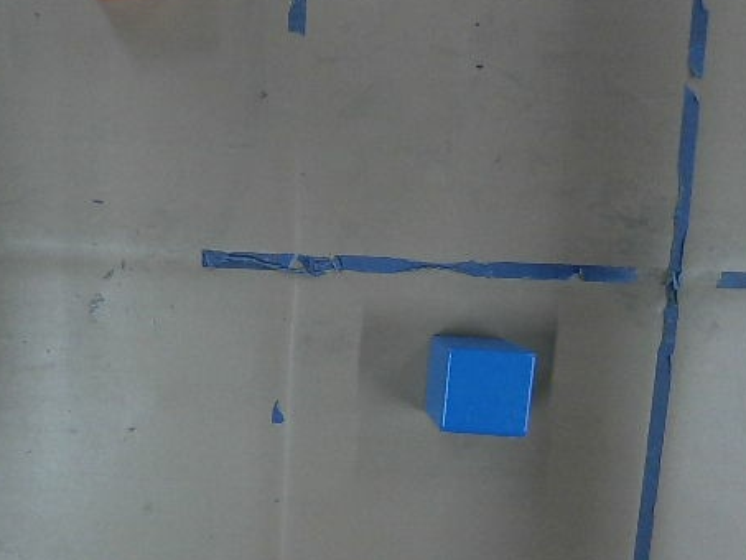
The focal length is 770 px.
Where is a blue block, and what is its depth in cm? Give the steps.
Location: (478, 384)
Opposite edges: (427, 382), (530, 389)
Apparent size = sqrt((530 - 427)^2 + (389 - 382)^2) = 103 px
Real size: about 6.1 cm
Distance from the camera = focal length * real size / apparent size = 770 * 6.1 / 103 = 45.6 cm
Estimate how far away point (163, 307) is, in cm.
47.5
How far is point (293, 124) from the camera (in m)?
0.459
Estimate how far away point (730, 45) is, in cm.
45.1
